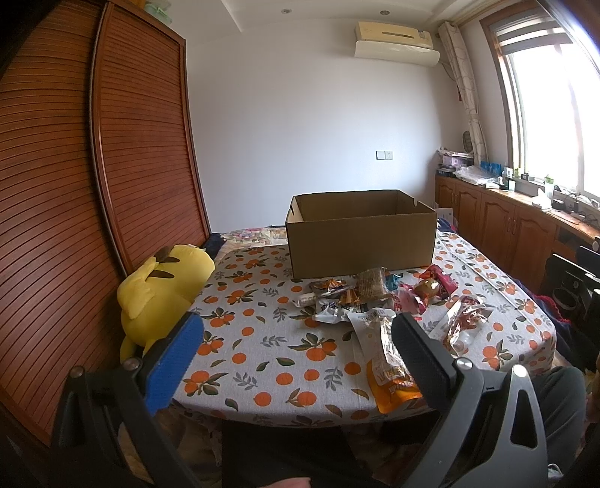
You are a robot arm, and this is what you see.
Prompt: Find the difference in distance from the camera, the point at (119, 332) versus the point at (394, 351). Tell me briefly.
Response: Approximately 0.31 m.

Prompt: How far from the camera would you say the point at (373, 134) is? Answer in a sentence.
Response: That's 1.94 m.

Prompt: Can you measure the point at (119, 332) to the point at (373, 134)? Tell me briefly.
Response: Approximately 2.35 m.

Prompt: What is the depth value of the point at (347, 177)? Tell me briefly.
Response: Roughly 2.13 m.

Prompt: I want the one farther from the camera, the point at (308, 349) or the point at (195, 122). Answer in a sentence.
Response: It would be the point at (195, 122).

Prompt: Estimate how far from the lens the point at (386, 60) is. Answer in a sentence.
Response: I'd estimate 1.58 m.

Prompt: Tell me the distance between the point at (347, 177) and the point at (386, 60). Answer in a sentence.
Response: They're about 1.34 m apart.

